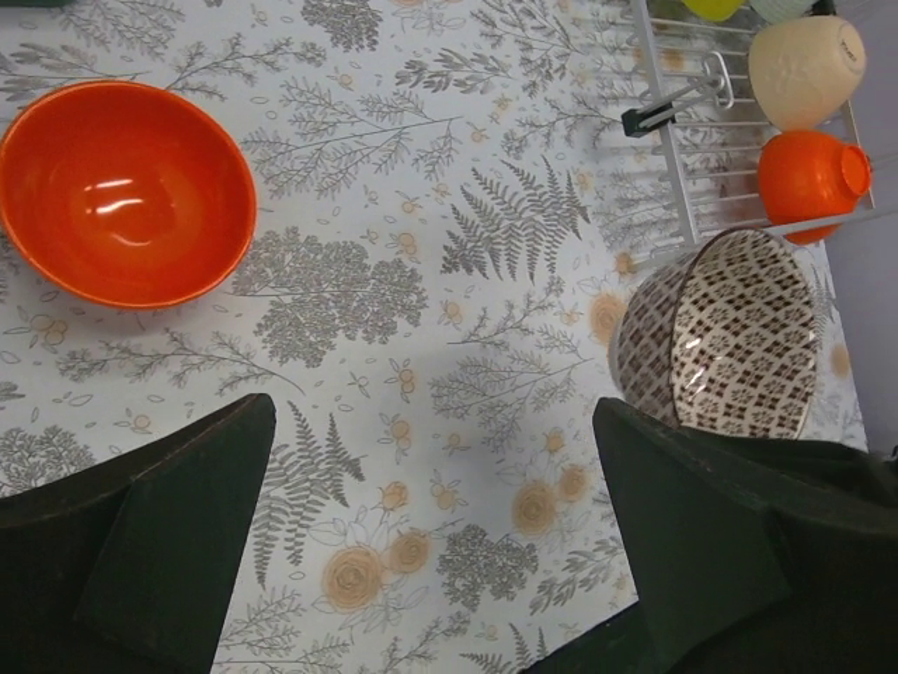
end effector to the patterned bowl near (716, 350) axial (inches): 4.1
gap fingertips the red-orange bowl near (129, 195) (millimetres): 236
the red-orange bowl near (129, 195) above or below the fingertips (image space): above
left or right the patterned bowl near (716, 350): right
